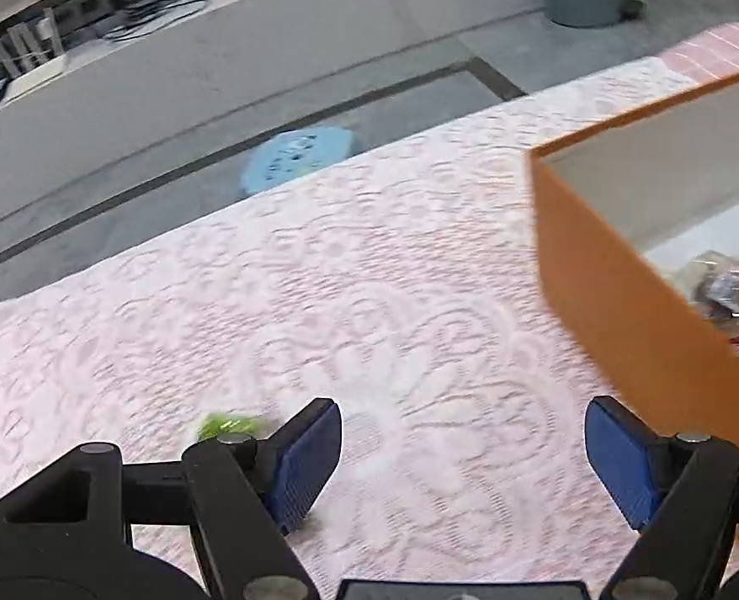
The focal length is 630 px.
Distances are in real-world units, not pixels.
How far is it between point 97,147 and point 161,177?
0.846ft

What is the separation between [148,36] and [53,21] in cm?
37.4

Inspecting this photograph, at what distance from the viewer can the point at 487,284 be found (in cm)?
43.6

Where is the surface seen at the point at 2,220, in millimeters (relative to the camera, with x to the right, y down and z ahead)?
(-1141, -218, 1685)

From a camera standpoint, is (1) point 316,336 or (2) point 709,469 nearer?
(2) point 709,469

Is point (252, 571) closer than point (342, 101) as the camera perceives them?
Yes

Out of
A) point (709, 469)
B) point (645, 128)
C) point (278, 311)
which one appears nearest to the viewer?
point (709, 469)

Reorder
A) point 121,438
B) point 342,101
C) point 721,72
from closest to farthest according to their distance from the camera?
point 121,438 < point 721,72 < point 342,101

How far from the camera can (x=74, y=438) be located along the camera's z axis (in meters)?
0.434

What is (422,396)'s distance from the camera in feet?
1.262

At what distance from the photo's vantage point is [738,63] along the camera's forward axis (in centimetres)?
57.4

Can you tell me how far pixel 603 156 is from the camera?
355 millimetres

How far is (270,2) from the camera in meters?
1.526

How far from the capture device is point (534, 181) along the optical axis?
0.347 meters

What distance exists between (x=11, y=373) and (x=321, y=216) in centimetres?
32.3

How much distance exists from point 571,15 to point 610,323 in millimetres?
1571

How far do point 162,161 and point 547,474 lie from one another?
1.547 metres

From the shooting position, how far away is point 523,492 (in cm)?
32.3

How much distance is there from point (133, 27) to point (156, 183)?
18.57 inches

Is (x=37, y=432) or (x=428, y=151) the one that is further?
(x=428, y=151)

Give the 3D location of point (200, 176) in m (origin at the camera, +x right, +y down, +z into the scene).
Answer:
(-0.432, -0.304, 1.530)

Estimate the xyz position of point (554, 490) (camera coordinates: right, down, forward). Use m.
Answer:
(0.097, 0.104, 0.319)

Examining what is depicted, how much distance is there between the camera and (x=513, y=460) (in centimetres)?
33.9
